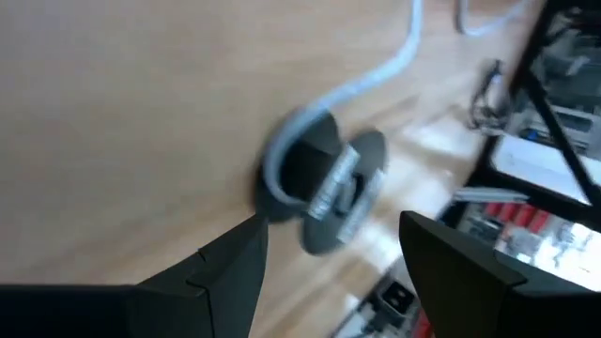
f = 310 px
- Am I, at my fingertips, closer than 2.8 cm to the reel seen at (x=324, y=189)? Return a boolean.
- false
